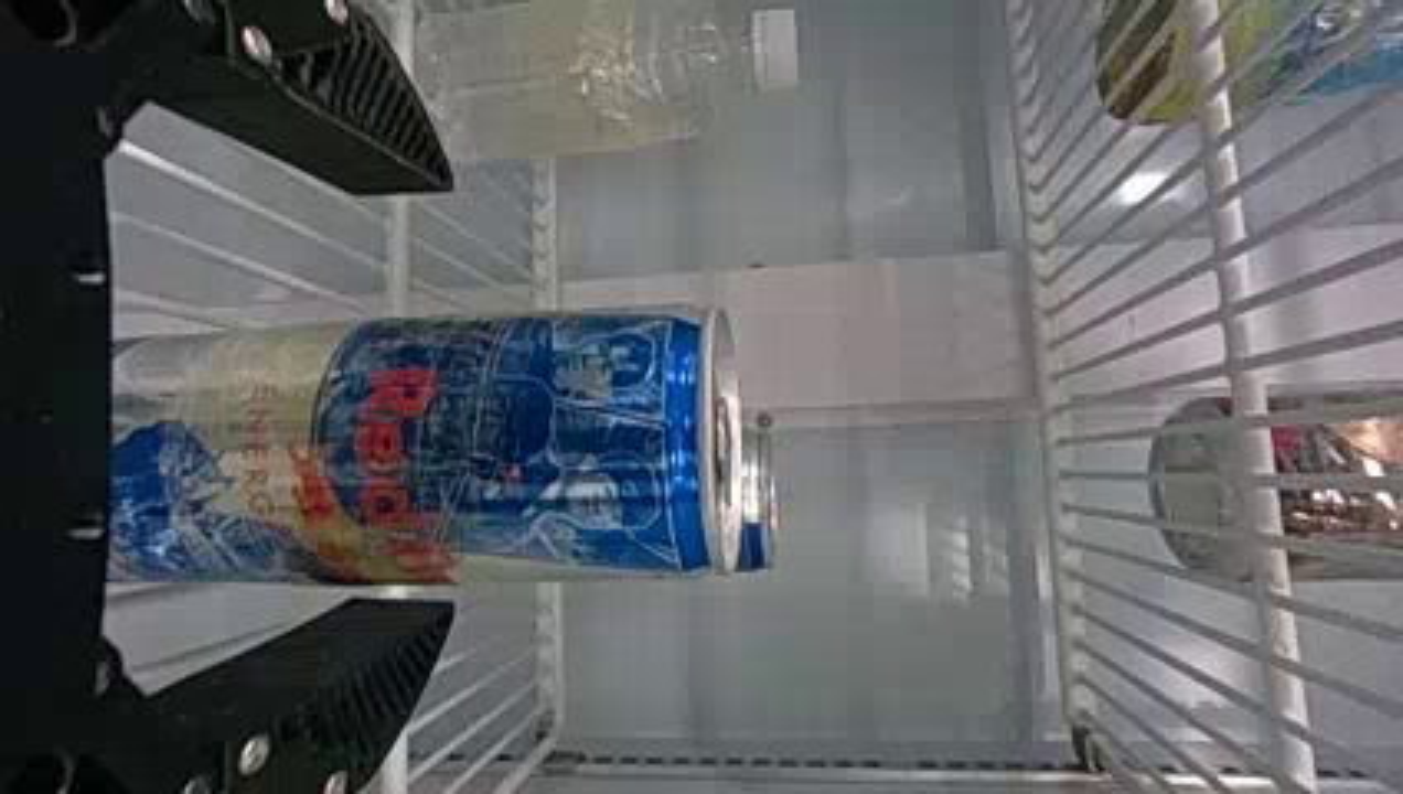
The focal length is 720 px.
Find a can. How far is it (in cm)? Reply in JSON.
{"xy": [382, 451], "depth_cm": 12.2}
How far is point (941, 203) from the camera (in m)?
0.428
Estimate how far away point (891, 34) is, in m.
0.432
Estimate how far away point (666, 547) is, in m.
0.125
